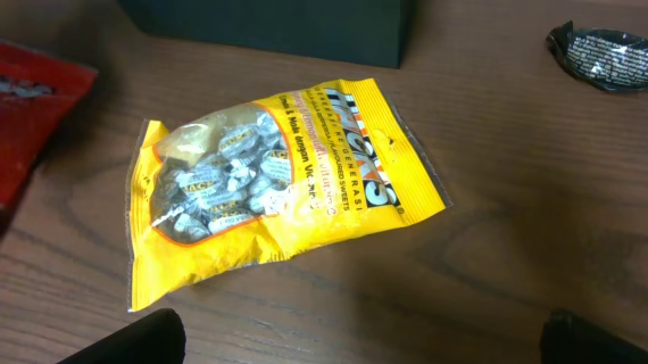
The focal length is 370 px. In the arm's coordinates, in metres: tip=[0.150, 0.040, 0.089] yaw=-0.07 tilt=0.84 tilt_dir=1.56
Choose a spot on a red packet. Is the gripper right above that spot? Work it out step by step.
Red packet: pixel (47, 83)
Going straight down, the gripper lands at: (372, 352)
Error right in the image ≈ -0.215 m
Error up in the image ≈ 0.162 m
Image right, in the arm's axes = (cos(yaw), sin(yaw)) = (cos(-0.07), sin(-0.07)) = (0.998, -0.070)
Image up, in the arm's axes = (-sin(yaw), cos(yaw)) = (0.070, 0.998)
Move = error right × image right + error up × image up = -0.215 × (0.998, -0.070) + 0.162 × (0.070, 0.998) = (-0.203, 0.177) m
New position = tip + move = (0.150, 0.040) + (-0.203, 0.177) = (-0.053, 0.217) m
Distance to move = √((-0.203)² + 0.177²) = 0.269 m
Lined up (within 0.02 m)? 0.269 ≥ 0.02, so no
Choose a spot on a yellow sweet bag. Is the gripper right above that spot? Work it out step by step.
Yellow sweet bag: pixel (293, 174)
Going straight down, the gripper lands at: (372, 352)
Error right in the image ≈ -0.038 m
Error up in the image ≈ 0.083 m
Image right, in the arm's axes = (cos(yaw), sin(yaw)) = (cos(-0.07), sin(-0.07)) = (0.998, -0.070)
Image up, in the arm's axes = (-sin(yaw), cos(yaw)) = (0.070, 0.998)
Move = error right × image right + error up × image up = -0.038 × (0.998, -0.070) + 0.083 × (0.070, 0.998) = (-0.032, 0.085) m
New position = tip + move = (0.150, 0.040) + (-0.032, 0.085) = (0.118, 0.125) m
Distance to move = √((-0.032)² + 0.085²) = 0.091 m
Lined up (within 0.02 m)? 0.091 ≥ 0.02, so no
